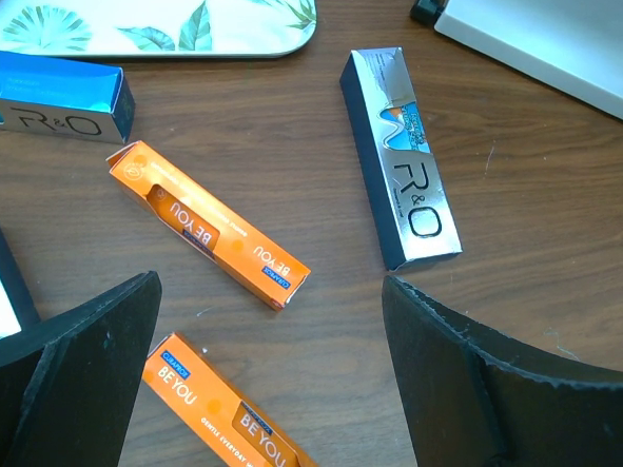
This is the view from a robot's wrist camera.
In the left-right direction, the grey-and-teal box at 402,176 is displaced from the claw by 3.7 inches right.
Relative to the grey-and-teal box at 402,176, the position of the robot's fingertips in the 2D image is lower.
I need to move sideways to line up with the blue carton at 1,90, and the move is 7.8 inches left.
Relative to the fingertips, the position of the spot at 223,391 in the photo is lower.
